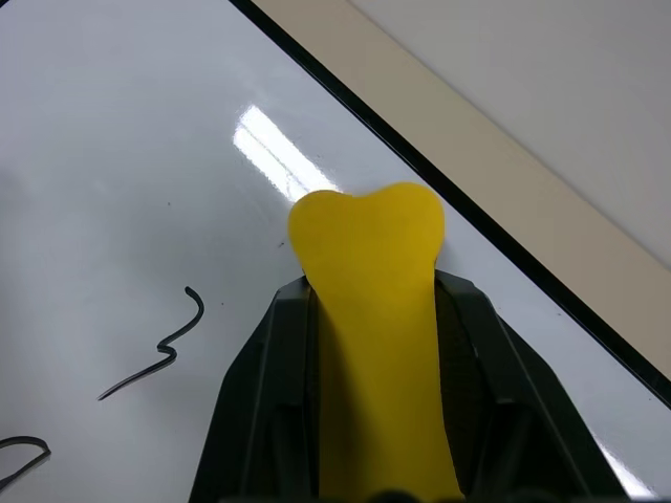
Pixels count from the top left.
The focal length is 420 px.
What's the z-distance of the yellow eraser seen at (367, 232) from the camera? The depth is 9.2 centimeters.
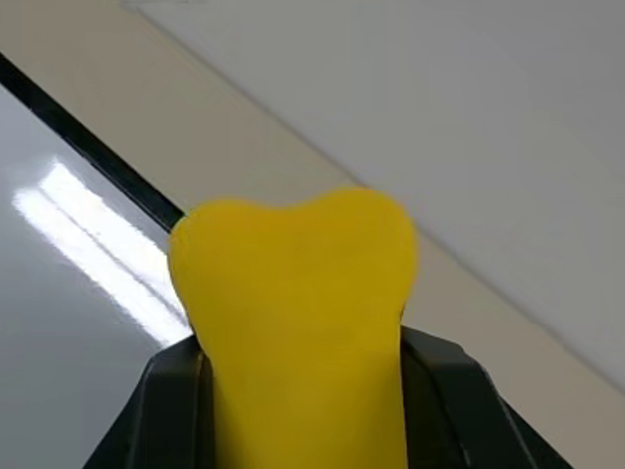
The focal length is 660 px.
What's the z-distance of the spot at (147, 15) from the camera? The depth is 17.3 centimeters.
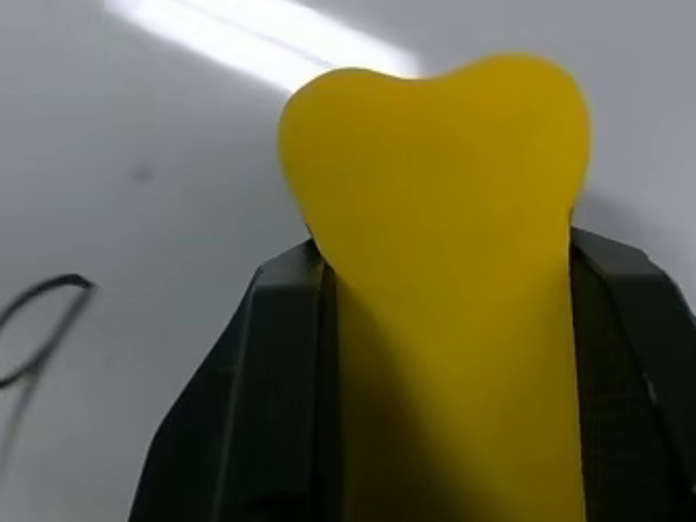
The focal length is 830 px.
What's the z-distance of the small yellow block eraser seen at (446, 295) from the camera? The depth is 8.8 centimeters.
